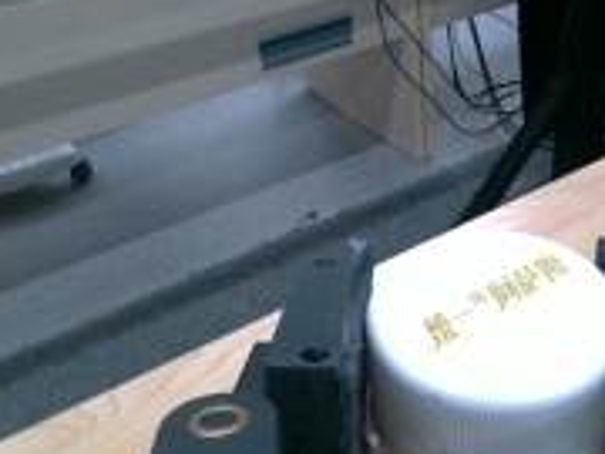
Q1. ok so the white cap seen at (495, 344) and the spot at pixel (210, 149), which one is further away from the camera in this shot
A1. spot at pixel (210, 149)

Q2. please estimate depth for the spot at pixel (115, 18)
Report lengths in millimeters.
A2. 1320

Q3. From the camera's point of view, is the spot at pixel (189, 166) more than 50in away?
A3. Yep

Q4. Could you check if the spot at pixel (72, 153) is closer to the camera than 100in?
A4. Yep

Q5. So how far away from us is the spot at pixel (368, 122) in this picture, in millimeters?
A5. 1926

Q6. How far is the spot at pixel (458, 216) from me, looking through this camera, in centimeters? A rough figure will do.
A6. 158

